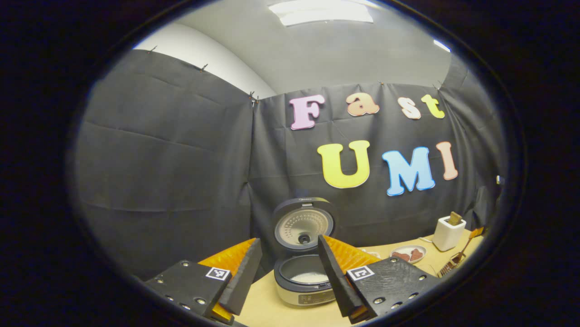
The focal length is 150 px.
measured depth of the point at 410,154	721 mm
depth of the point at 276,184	1016 mm
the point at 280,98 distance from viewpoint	1276 mm
